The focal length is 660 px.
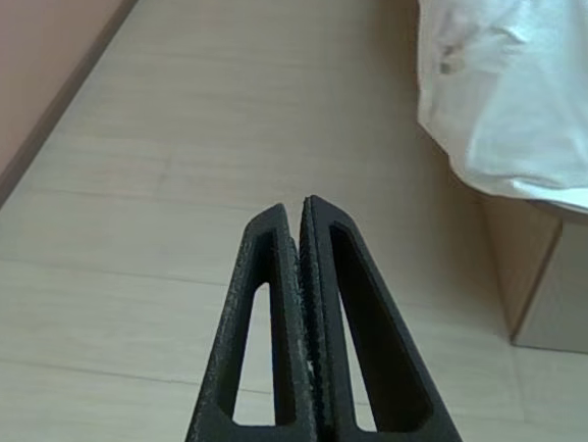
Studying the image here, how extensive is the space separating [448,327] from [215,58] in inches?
37.36

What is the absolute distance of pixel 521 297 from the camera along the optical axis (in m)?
0.969

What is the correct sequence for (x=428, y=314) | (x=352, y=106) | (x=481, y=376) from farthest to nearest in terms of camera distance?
1. (x=352, y=106)
2. (x=428, y=314)
3. (x=481, y=376)

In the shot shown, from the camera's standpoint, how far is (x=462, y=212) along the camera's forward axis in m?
1.230

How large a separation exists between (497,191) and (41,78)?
93.1cm

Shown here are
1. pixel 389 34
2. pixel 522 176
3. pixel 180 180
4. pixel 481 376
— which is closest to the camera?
pixel 522 176

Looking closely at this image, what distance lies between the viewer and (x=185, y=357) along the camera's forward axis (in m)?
0.928

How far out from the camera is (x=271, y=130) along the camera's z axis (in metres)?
1.412

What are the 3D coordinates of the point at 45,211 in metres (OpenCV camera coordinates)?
(-0.445, -0.016, 1.156)

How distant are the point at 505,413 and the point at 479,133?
38.8 centimetres

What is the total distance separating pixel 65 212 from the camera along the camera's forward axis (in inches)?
45.47

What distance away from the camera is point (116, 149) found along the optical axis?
132.0 centimetres

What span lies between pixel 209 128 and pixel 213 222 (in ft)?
1.026

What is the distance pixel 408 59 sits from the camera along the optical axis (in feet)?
5.588

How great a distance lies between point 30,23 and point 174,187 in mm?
412

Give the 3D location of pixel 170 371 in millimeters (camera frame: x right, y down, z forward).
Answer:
(-174, 209, 910)

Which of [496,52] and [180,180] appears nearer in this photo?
[496,52]

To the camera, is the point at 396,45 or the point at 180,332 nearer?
the point at 180,332

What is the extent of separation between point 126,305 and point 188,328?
10.5cm

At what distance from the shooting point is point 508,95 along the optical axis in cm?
71.1

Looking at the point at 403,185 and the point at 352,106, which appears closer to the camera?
the point at 403,185

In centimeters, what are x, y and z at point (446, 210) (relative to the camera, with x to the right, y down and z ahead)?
(27.1, -1.7, 123.3)

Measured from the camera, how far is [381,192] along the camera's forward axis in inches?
49.83
